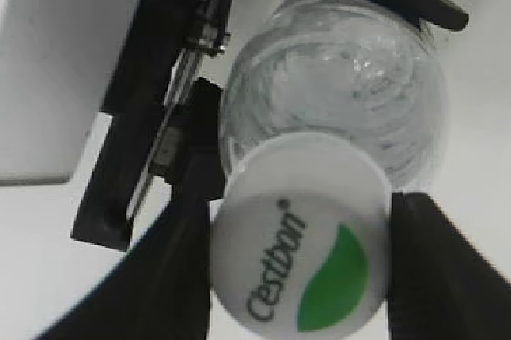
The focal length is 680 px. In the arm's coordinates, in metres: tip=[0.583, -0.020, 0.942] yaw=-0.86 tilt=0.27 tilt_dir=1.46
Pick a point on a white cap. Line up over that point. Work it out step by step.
White cap: at (301, 259)
Where the gripper would land: (302, 245)
Gap right in the picture ≈ 0.001 m
Gap up in the picture ≈ 0.000 m
Picture right, in the arm's axes = (cos(yaw), sin(yaw)) = (cos(-0.86), sin(-0.86)) = (0.652, -0.758)
Picture up, in the arm's axes = (-sin(yaw), cos(yaw)) = (0.758, 0.652)
Move = gap right × picture right + gap up × picture up = 0.001 × (0.652, -0.758) + 0.000 × (0.758, 0.652) = (0.001, -0.001) m
Target = tip + move = (0.583, -0.020) + (0.001, -0.001) = (0.584, -0.021) m
Distance to move = √(0.001² + (-0.001)²) = 0.001 m
Lined up already (within 0.02 m)? 0.001 < 0.02, so yes
